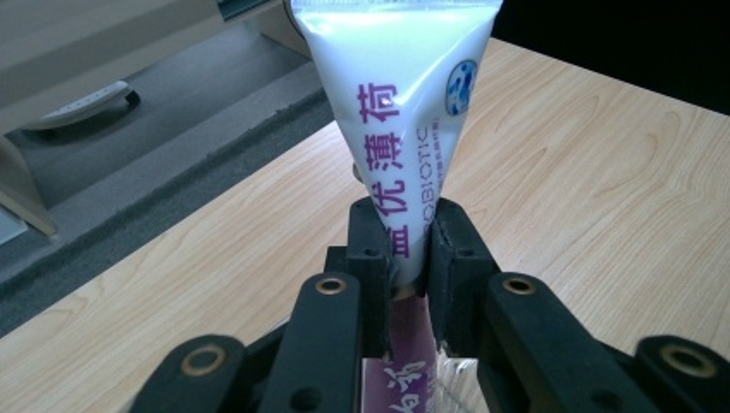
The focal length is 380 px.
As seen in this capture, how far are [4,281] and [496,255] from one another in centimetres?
137.5

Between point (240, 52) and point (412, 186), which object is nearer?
point (412, 186)

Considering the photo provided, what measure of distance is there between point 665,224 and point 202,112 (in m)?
1.551

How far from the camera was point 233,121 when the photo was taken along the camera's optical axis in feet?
4.700

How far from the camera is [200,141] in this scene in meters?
1.374

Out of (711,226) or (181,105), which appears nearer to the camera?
(711,226)

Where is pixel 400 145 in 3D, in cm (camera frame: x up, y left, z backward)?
(1.3, -0.7, -7.9)

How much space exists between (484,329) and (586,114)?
353mm

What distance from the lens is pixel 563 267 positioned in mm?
259

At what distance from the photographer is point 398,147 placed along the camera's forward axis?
0.079 m

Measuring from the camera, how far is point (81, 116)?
1433 mm

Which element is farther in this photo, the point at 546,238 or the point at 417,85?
the point at 546,238

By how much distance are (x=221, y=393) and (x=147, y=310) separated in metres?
0.271

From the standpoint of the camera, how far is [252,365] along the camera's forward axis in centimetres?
6.2

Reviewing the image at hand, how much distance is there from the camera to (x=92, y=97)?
1429 mm

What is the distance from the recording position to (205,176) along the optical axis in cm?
126.2

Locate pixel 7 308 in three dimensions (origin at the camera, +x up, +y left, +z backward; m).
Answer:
(-0.280, 0.979, -1.018)

